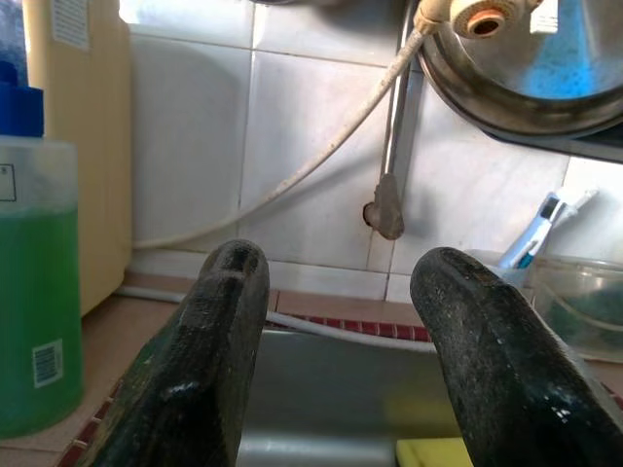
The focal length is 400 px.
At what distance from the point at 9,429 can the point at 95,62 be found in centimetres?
25.7

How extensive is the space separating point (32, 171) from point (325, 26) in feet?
1.057

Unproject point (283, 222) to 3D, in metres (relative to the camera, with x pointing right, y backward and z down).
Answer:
(-0.035, -0.456, -0.011)

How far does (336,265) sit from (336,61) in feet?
0.750

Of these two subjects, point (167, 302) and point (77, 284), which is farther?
point (167, 302)

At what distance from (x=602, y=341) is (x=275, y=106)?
0.411 metres

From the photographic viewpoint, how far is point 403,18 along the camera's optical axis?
0.391 m

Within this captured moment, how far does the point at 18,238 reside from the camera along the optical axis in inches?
7.81

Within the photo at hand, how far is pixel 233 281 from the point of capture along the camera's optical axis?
0.075 m

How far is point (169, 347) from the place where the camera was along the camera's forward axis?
0.199 ft

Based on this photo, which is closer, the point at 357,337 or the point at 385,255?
the point at 357,337

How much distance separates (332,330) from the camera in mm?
398

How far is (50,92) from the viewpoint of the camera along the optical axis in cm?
25.2

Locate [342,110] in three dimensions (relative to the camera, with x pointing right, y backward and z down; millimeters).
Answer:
(31, -430, -133)

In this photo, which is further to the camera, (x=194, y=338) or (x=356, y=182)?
(x=356, y=182)

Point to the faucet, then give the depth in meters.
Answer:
(386,210), 0.388 meters

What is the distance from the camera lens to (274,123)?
0.431 m

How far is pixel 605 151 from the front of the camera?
0.432 m
